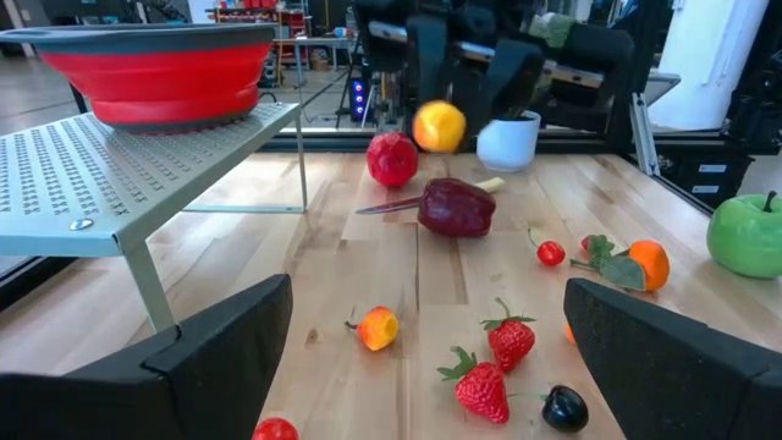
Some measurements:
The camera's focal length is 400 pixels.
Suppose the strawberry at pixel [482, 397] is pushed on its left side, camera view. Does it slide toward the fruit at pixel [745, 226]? yes
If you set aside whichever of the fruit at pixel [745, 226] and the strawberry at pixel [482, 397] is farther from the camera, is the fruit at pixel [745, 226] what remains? no
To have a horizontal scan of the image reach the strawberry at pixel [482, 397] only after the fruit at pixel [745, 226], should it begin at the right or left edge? right
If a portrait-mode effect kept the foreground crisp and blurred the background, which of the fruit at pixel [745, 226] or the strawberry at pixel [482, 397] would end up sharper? the strawberry
